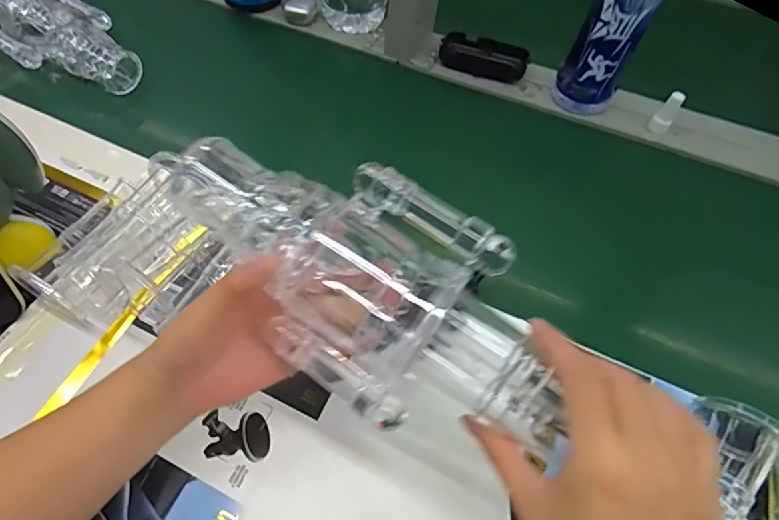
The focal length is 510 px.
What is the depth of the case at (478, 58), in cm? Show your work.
Edges: (438, 48), (527, 68)
Real size ≈ 11.9 cm
Size in the image = √((527 - 438)² + (68 - 48)²) = 91 px
Distance from the camera = focal length × real size / size in the image = 510 × 11.9 / 91 = 66.7 cm
